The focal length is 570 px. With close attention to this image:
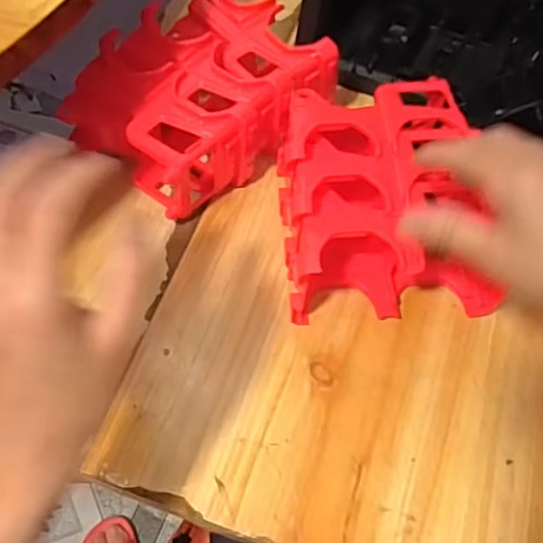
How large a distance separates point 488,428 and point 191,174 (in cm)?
30.3

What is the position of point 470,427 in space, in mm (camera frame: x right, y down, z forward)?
(141, 111, 414)

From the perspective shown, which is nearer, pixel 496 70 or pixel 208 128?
pixel 208 128

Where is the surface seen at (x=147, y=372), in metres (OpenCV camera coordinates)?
(-0.090, 0.073, 0.408)

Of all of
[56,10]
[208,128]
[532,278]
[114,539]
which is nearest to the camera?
[532,278]

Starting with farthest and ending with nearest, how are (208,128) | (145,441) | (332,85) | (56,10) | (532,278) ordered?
(332,85) > (208,128) > (145,441) > (56,10) > (532,278)

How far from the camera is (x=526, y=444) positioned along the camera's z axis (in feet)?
1.351

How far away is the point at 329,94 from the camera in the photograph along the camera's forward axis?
0.506m

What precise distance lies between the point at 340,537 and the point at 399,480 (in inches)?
2.21

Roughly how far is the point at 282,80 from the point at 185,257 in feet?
0.526

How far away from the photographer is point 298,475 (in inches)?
15.08

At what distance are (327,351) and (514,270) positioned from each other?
0.557ft

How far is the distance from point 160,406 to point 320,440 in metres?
0.114

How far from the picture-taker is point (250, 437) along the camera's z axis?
0.393 metres

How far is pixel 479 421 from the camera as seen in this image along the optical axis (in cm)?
41.6

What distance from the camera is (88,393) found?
241mm

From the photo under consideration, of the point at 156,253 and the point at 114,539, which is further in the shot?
the point at 114,539

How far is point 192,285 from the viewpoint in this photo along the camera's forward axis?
448 millimetres

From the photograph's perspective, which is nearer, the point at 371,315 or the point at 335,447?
the point at 335,447

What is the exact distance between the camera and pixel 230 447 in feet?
1.272

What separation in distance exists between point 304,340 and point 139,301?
128mm

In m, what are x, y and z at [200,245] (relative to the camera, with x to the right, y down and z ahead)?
(-0.059, -0.021, 0.468)

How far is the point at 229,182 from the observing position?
1.577ft
